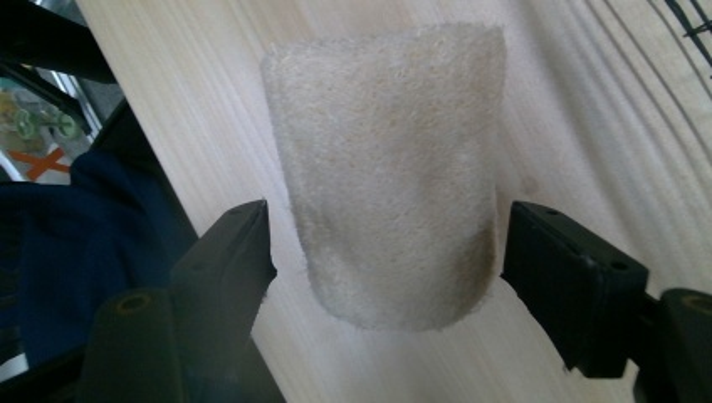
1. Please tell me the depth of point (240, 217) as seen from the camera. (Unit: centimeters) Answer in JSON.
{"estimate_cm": 9.0}
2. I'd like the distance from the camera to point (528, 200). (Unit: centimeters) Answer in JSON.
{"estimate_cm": 12.8}
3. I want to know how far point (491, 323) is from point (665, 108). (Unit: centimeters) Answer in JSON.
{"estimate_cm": 9.1}
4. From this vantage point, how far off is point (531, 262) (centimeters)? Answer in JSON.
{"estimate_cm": 8.7}
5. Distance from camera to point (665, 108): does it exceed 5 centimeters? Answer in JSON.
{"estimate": true}
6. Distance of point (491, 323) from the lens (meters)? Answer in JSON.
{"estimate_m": 0.141}
